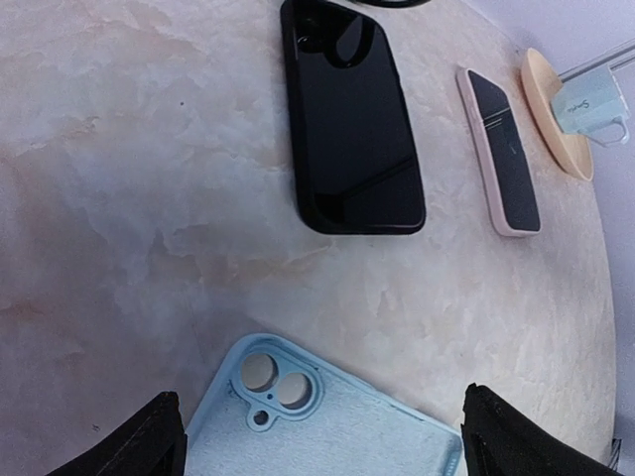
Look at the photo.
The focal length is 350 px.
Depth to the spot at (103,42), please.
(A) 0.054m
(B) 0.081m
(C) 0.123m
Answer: C
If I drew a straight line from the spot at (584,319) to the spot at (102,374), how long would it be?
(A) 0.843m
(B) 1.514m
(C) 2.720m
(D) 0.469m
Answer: D
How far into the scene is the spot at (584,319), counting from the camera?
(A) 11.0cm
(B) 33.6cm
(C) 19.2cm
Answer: B
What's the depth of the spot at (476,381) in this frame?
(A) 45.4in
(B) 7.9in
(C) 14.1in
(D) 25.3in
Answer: B
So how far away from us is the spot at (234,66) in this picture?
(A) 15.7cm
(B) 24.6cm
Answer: A
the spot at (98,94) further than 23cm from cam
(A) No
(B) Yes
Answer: A
